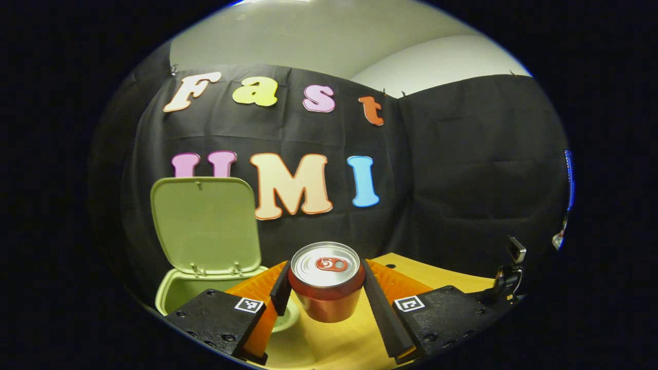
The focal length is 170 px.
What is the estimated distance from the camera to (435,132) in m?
0.791

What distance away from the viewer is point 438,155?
782 mm

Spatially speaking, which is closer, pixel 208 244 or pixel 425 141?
pixel 208 244

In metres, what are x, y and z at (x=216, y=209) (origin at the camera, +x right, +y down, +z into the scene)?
(-0.170, 0.036, 0.211)

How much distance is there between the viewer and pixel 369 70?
132.0 centimetres

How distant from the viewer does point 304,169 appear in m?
0.689

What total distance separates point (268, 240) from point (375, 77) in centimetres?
182.2

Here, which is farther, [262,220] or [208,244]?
[262,220]

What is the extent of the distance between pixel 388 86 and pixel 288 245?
1564mm

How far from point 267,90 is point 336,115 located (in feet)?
1.288

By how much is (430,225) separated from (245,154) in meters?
1.034

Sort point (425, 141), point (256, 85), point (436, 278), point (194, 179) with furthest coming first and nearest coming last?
point (425, 141), point (256, 85), point (436, 278), point (194, 179)

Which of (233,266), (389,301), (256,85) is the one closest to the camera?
(389,301)

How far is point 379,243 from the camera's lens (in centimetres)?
84.3

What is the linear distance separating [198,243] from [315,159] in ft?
1.964

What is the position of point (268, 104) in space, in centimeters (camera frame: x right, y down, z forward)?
(-27.0, -44.4, 63.1)

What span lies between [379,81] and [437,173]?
1175mm

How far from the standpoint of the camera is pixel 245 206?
0.239 m

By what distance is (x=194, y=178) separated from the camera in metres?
0.183

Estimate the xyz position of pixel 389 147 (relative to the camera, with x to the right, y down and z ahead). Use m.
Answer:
(0.374, -0.284, 0.910)

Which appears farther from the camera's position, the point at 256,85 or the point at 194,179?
the point at 256,85

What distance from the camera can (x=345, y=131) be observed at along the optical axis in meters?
0.803

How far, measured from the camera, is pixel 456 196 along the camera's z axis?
2.254ft
